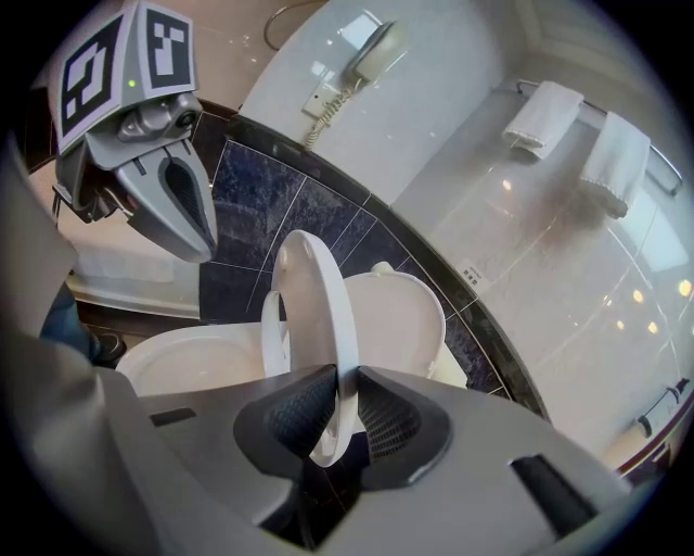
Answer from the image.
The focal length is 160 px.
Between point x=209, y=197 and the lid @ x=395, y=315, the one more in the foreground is point x=209, y=197.
